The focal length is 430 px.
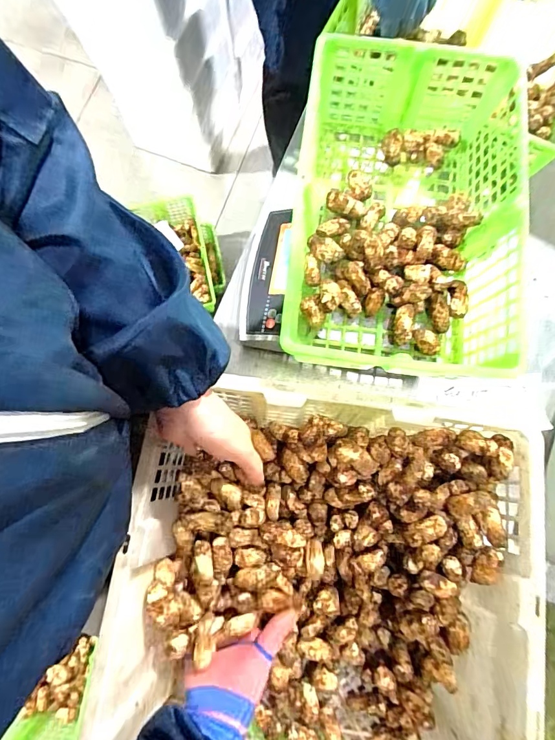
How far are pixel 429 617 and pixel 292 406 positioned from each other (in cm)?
24.6

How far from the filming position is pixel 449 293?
18.40 inches

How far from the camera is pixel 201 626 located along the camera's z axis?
0.411 metres

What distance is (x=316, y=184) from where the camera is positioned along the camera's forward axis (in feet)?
1.667

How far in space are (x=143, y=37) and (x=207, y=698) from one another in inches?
50.80

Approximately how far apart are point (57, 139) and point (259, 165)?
117.9 centimetres

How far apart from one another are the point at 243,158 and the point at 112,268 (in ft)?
4.103

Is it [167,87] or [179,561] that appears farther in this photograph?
[167,87]

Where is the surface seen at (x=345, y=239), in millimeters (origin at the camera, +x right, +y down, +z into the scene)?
(75, -144, 470)

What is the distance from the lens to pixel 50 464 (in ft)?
0.552

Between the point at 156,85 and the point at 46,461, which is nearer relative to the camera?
the point at 46,461

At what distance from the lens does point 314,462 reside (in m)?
0.446

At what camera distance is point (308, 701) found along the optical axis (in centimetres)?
46.2

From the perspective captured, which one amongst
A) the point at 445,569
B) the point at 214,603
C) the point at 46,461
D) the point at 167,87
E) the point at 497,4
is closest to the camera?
the point at 46,461

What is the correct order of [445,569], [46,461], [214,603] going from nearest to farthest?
[46,461] < [445,569] < [214,603]

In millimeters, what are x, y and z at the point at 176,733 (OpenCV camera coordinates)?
(-82, 295, 348)

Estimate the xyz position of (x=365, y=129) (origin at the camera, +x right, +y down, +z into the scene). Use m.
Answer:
(0.108, -0.293, 0.522)

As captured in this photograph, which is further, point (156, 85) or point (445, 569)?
point (156, 85)

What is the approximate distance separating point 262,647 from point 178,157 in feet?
4.595

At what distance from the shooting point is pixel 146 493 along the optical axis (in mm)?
372

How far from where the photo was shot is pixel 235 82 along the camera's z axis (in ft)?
4.046

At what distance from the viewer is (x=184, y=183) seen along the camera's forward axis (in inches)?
58.09

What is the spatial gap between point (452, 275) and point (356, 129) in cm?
21.8
